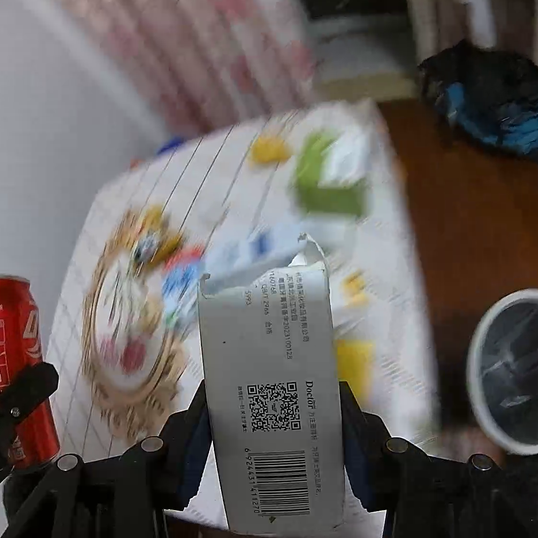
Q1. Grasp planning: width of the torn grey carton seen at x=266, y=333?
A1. 5 cm

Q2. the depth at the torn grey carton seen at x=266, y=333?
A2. 10 cm

